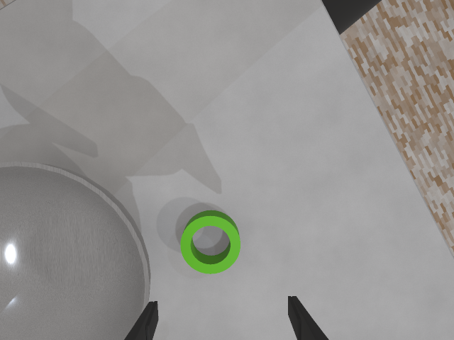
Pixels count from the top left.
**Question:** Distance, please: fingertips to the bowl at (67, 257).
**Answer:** 172 millimeters

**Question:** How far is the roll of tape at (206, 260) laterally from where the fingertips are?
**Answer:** 12 millimeters left

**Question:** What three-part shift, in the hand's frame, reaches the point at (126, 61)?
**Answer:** 75 millimeters left, then 142 millimeters up, then 119 millimeters forward

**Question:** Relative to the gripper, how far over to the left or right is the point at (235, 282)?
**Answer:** 13 millimeters right

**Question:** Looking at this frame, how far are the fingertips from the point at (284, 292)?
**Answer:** 137 millimeters

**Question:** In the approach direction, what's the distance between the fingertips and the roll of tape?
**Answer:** 102 millimeters

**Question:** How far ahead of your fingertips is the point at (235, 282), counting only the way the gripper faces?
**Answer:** 113 millimeters

